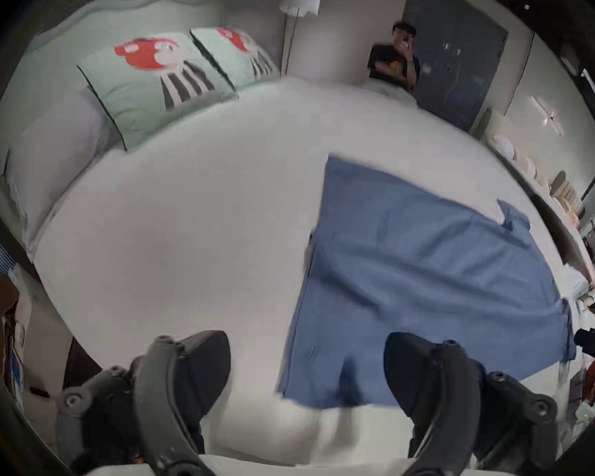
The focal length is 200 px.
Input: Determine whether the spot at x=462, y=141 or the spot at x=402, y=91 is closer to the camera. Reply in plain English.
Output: the spot at x=462, y=141
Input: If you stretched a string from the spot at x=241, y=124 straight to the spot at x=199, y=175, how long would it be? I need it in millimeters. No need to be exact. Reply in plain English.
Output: Looks like 202 mm.
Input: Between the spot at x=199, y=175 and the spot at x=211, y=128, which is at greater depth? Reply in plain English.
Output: The spot at x=211, y=128 is the more distant one.
